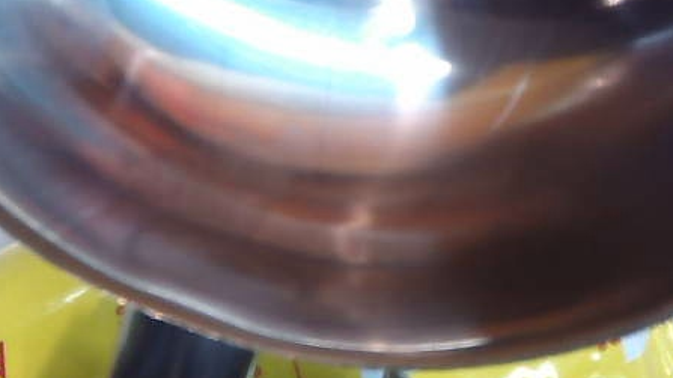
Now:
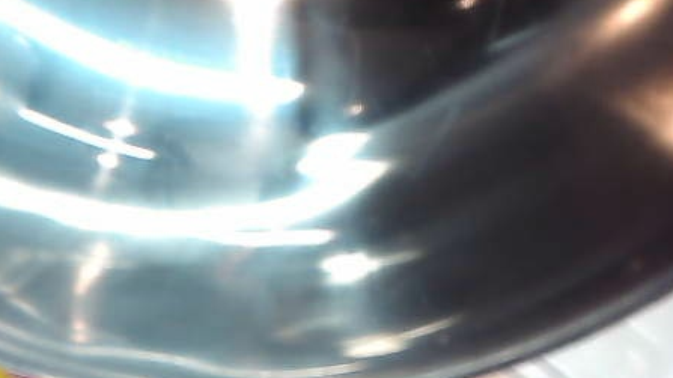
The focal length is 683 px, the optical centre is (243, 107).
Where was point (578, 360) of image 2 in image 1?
out of view
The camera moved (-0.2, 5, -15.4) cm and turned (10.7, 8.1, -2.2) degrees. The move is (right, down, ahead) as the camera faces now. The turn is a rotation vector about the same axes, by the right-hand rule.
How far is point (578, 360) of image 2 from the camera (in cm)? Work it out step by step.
Same point in image 1: out of view, so can't triangulate
Estimated depth: about 33.0 cm
